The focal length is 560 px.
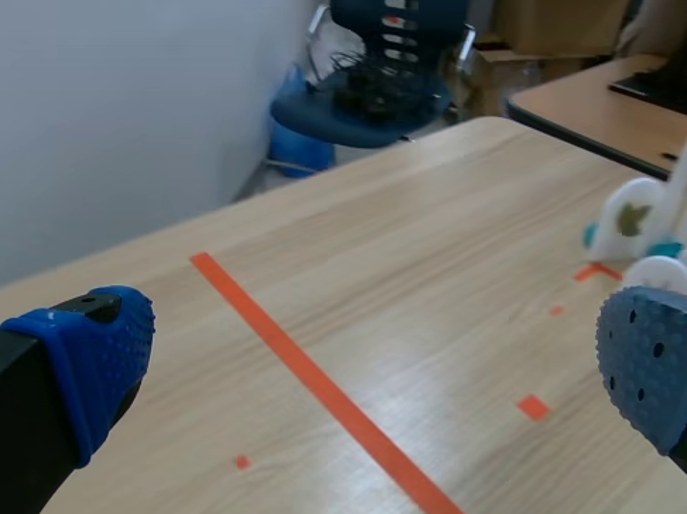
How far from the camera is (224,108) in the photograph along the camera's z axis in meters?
1.691

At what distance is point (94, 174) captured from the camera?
1.180 m

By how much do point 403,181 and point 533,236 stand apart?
173 millimetres

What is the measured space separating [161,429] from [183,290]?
0.157m

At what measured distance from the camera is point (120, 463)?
14.40 inches

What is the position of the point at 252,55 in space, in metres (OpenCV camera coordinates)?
(-0.292, -0.643, 1.808)

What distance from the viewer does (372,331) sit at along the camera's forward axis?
47.7 centimetres

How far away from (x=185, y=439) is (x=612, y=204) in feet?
1.424

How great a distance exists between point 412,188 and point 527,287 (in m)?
0.206

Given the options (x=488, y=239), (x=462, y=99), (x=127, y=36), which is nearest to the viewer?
(x=488, y=239)

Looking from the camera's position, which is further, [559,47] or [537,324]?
[559,47]

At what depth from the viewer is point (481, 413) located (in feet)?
1.344

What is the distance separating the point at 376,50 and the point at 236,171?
1.966 ft

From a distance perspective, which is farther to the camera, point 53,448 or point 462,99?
point 462,99

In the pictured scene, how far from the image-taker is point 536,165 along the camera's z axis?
0.736 m

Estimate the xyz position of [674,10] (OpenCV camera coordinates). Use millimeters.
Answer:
(635, -472, 1096)

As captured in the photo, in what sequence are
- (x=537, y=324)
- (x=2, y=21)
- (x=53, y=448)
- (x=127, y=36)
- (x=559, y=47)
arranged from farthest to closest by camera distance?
(x=559, y=47) → (x=127, y=36) → (x=2, y=21) → (x=537, y=324) → (x=53, y=448)

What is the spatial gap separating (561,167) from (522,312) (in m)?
0.311

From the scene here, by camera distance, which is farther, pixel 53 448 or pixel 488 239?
pixel 488 239

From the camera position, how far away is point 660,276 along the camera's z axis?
0.428 m

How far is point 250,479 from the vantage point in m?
0.360

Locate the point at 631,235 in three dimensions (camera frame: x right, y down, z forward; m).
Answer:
(0.278, -0.021, 0.542)

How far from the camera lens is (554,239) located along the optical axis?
59.9 cm
